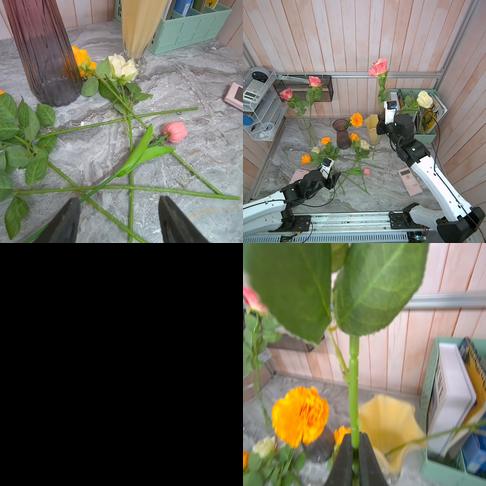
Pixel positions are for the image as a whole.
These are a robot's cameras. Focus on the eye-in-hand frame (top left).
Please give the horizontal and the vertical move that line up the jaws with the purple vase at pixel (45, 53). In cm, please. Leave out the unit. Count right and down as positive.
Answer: -11.1, -8.5
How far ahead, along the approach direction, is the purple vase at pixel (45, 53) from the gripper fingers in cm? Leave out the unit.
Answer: 16.7
